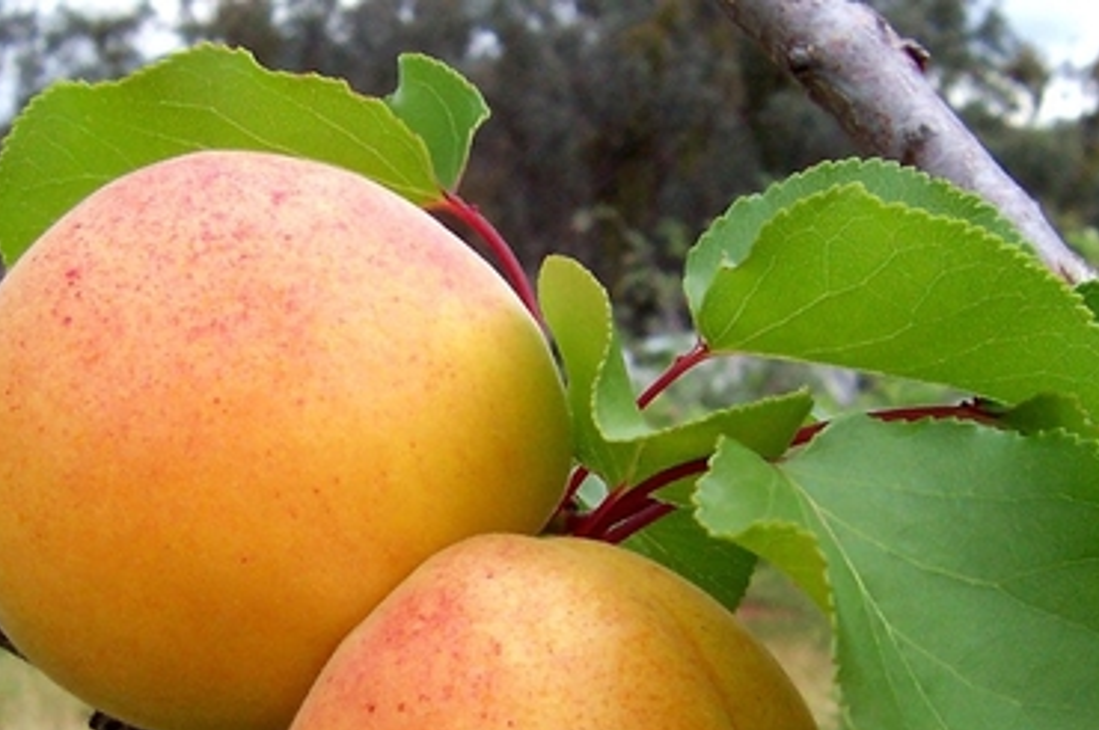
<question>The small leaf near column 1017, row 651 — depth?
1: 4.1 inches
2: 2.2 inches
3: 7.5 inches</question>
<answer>3</answer>
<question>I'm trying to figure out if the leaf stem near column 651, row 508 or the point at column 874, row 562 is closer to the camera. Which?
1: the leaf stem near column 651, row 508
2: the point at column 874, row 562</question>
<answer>2</answer>
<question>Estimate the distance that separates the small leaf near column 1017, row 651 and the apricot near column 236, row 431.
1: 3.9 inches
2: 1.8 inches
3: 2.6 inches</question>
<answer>3</answer>
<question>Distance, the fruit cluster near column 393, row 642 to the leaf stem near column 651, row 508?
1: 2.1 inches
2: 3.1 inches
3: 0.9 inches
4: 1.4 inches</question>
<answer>4</answer>
